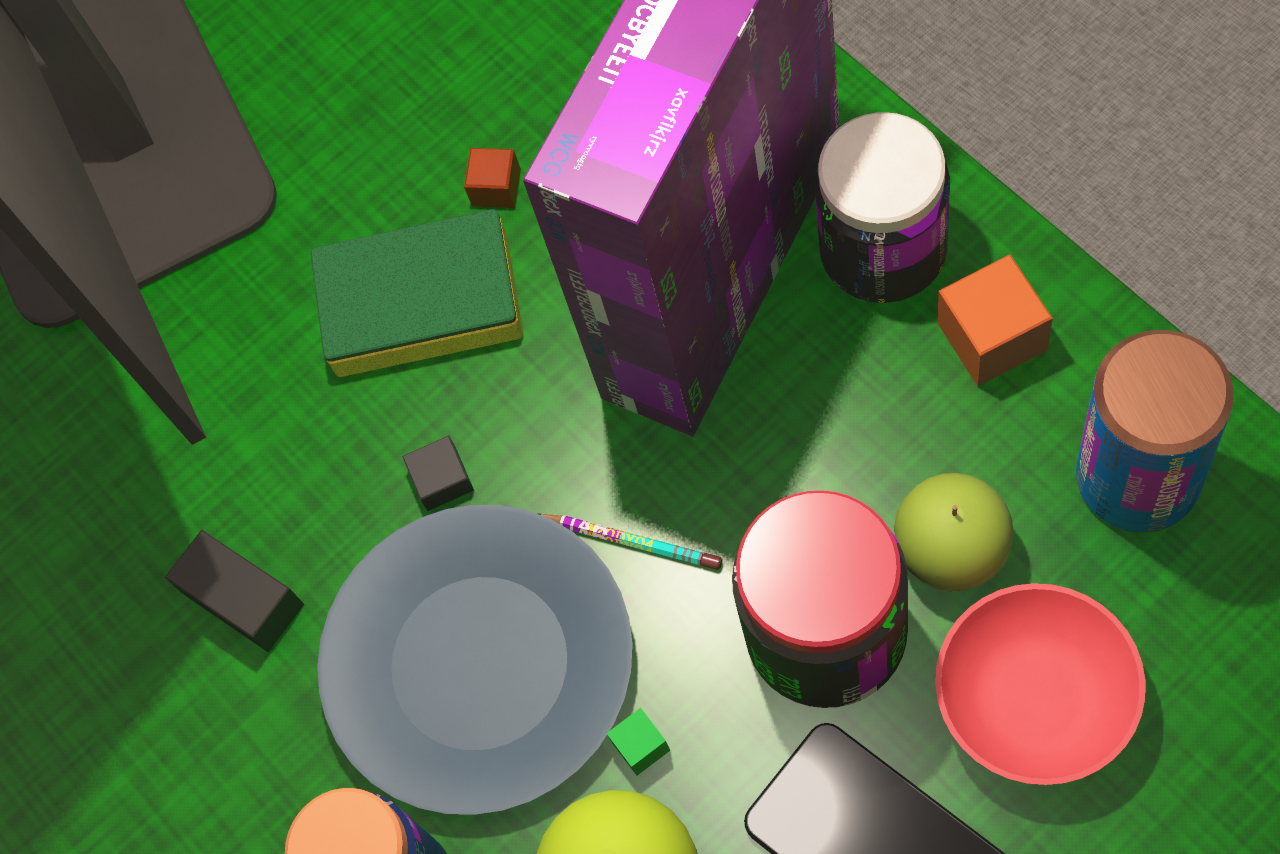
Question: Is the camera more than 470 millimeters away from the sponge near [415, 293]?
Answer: yes

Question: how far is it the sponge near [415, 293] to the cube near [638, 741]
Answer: Straight line: 290 millimeters.

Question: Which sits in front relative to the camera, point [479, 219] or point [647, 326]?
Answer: Point [647, 326] is closer to the camera.

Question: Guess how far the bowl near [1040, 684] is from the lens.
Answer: 1055 millimeters, roughly.

